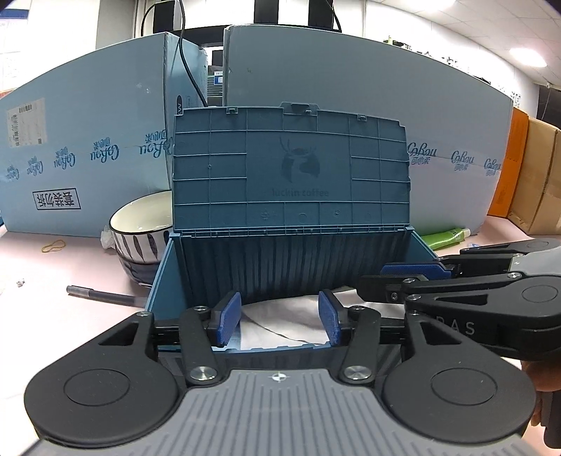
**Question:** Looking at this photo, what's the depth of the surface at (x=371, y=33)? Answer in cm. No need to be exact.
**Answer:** roughly 287 cm

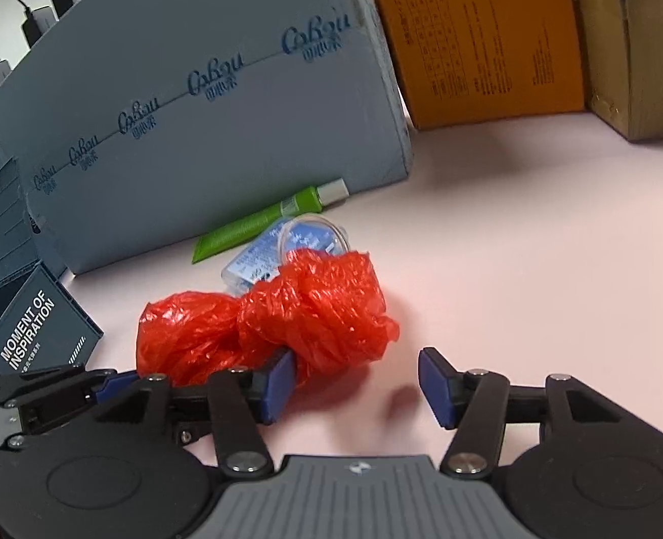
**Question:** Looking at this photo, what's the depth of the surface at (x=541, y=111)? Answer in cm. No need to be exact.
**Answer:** roughly 34 cm

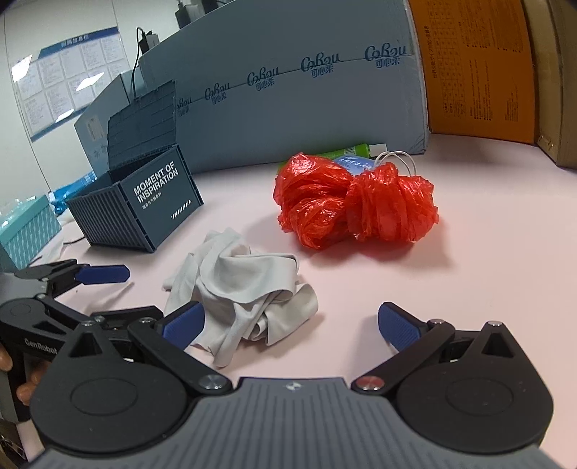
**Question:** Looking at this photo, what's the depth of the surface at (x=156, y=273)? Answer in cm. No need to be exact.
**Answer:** roughly 25 cm

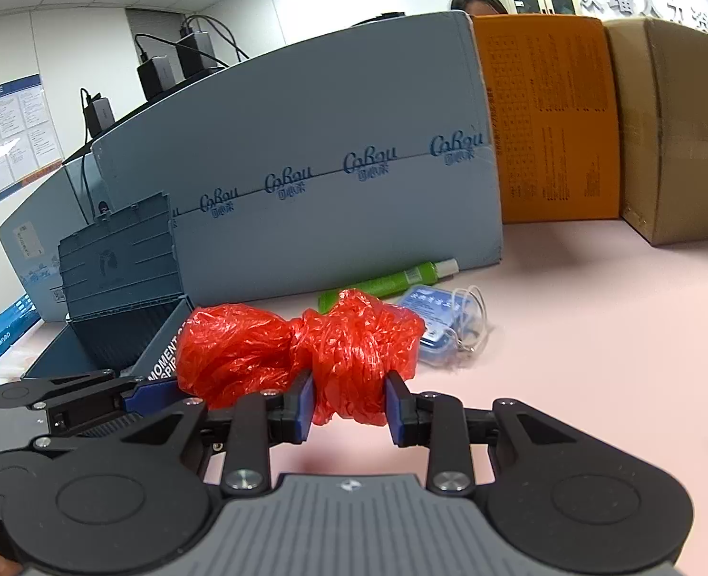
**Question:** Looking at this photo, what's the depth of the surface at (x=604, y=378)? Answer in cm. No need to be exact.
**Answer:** roughly 22 cm

